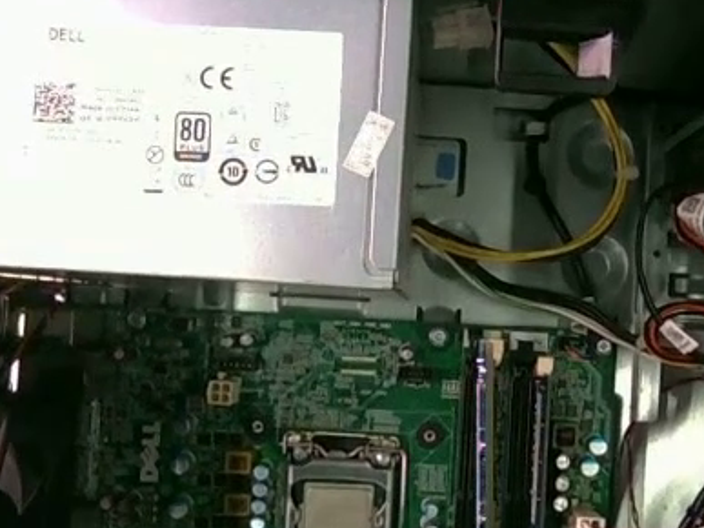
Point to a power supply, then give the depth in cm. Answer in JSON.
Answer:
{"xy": [133, 115], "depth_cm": 18.4}

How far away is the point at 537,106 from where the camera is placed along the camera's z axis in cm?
32.5

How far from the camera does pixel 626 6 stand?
0.573 ft

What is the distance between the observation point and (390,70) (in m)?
0.18

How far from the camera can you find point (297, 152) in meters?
0.18

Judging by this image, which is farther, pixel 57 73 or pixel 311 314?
pixel 311 314

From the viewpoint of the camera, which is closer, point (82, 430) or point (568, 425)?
point (568, 425)

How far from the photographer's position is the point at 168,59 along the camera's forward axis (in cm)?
18.4

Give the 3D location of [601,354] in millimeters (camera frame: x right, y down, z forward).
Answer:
(109, 39, 304)

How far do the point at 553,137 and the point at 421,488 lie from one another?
0.552 feet

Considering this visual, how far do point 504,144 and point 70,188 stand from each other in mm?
201

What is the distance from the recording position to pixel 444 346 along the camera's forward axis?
12.32 inches

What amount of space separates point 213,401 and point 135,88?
0.16 meters

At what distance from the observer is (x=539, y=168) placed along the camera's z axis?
1.062ft

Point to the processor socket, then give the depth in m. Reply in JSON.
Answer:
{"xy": [341, 525], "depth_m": 0.305}

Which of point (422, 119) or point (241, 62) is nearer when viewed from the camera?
point (241, 62)

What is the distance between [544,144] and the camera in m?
0.32

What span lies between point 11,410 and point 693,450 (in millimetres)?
277

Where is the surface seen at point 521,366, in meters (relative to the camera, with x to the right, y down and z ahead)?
(0.072, 0.043, 0.298)
